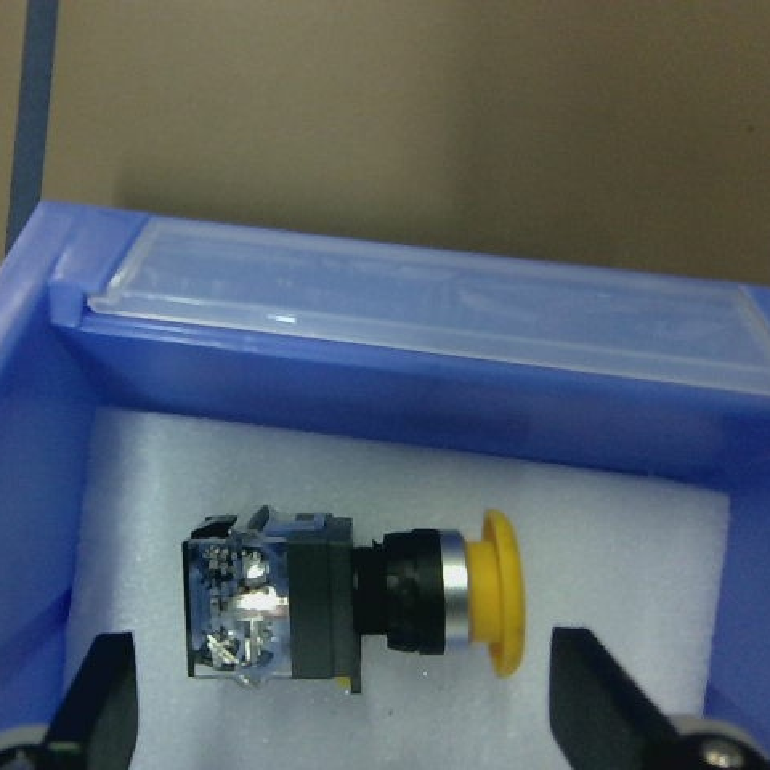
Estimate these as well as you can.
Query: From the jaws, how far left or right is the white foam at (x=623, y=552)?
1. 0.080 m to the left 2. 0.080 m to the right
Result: 2
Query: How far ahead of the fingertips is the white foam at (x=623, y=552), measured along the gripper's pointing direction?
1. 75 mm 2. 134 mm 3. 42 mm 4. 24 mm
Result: 3
